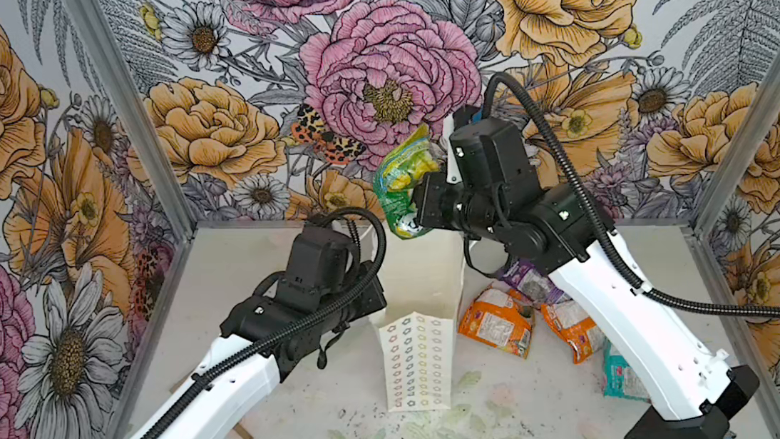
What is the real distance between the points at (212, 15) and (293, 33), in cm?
13.6
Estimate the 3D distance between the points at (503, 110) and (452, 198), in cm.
50.9
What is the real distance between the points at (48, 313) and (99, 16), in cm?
49.5
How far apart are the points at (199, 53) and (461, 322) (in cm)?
67.9
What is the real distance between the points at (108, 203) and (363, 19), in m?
0.56
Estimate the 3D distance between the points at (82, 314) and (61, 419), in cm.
16.9
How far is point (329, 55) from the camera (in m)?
0.97
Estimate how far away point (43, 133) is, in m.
0.81
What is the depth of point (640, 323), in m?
0.49
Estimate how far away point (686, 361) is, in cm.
48.8
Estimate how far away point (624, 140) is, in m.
1.11
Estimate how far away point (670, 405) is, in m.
0.50
